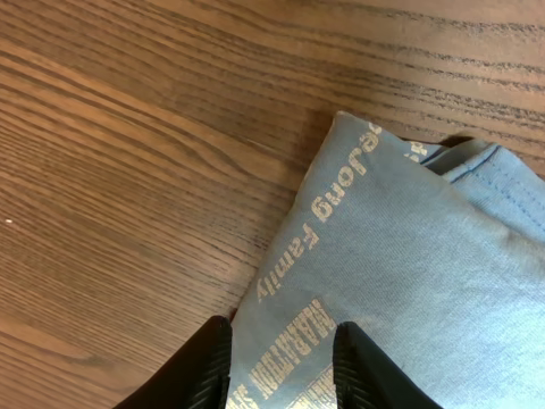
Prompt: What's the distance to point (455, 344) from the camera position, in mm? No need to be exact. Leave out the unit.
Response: 150

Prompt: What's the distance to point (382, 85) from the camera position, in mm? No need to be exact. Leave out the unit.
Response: 150

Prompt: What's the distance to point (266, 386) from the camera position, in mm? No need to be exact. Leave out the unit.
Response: 174

